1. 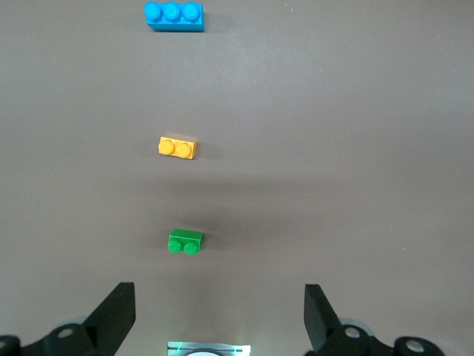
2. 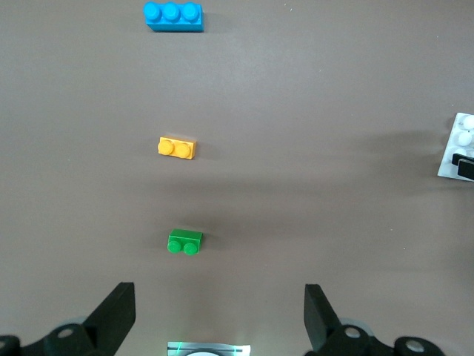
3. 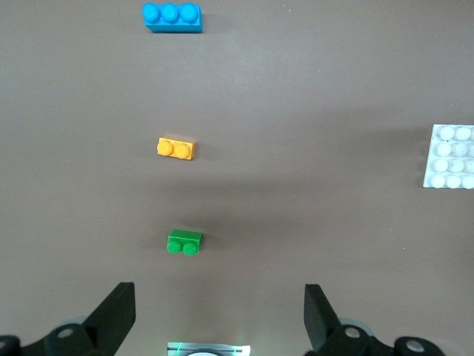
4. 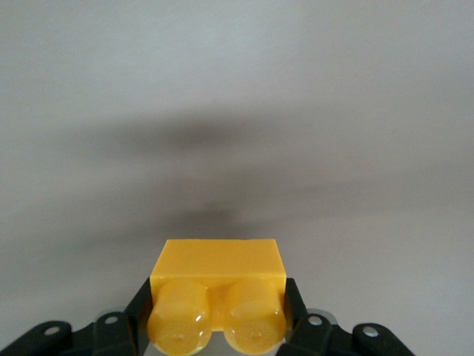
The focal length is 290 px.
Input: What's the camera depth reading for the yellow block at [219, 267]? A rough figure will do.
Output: 13 centimeters
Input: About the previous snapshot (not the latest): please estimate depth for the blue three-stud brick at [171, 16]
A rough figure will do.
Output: 47 centimeters
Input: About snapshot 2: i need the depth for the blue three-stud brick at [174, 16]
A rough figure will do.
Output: 47 centimeters
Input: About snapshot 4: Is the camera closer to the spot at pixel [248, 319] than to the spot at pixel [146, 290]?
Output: yes
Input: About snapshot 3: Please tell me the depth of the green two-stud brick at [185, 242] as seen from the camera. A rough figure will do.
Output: 57 centimeters
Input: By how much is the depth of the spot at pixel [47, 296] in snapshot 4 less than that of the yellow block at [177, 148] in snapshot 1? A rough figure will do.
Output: 27 centimeters
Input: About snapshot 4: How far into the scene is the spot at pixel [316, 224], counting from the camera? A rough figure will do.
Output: 28 centimeters
